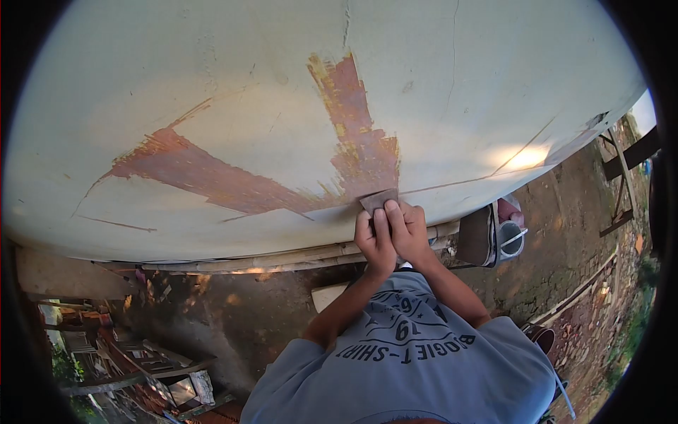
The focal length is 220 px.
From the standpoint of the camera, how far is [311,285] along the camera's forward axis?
5.730 feet

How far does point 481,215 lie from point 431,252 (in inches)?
24.41

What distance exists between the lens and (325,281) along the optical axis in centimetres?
178.4

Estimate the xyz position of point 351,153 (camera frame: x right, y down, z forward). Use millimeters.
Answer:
(12, -46, 188)

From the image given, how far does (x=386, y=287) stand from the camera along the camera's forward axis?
522 mm

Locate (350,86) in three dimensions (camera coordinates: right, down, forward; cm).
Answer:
(0.7, -6.5, 10.6)

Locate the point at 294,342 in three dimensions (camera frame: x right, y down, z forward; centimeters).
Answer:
(-8.6, 27.0, 36.5)

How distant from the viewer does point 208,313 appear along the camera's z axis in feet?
5.970

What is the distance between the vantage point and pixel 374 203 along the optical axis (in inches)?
12.88

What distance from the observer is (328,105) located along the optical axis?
0.119 m

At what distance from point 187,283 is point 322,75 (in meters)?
2.730

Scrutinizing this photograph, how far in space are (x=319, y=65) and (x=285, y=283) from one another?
1.866m

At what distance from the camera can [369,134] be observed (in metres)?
0.160

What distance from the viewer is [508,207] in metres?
1.030

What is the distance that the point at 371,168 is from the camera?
23.0 centimetres
